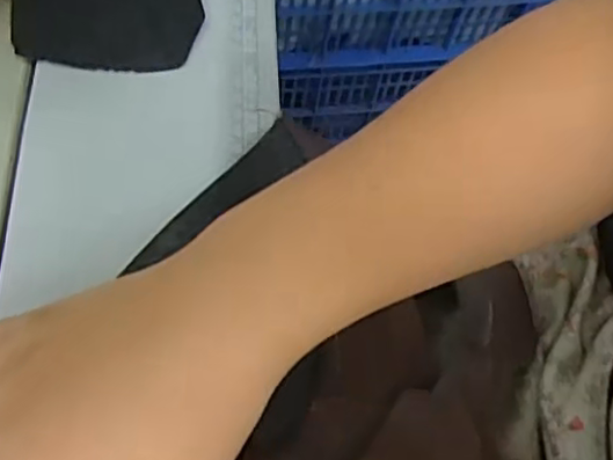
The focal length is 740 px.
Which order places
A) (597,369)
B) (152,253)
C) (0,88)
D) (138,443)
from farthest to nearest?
(597,369) → (0,88) → (152,253) → (138,443)

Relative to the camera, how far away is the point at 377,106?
0.959 m

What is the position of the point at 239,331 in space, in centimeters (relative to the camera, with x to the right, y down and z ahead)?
(-2.2, 3.2, 24.1)

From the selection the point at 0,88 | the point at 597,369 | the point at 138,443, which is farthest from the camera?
the point at 597,369

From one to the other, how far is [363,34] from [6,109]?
600 mm

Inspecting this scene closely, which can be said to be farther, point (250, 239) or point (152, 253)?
point (152, 253)

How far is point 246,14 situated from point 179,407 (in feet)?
0.762

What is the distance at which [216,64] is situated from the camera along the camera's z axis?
14.50 inches

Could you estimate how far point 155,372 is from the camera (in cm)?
23.4

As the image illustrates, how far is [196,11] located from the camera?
368mm

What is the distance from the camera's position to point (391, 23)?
0.867 m

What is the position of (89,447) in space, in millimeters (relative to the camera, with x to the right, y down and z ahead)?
(-66, 64, 227)

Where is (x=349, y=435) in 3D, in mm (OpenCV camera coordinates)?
(17, 83, 315)

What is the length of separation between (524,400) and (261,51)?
249mm

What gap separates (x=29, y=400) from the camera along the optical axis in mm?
232

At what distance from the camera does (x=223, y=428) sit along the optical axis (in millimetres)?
237

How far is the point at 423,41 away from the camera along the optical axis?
0.890m

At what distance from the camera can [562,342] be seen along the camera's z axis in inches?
17.33

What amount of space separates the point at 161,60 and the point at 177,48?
1.1 cm

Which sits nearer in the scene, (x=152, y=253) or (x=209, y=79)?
(x=152, y=253)

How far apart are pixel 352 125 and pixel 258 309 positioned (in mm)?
771

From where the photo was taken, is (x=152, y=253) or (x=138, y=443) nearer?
(x=138, y=443)

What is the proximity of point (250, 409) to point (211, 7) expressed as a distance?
0.226 meters
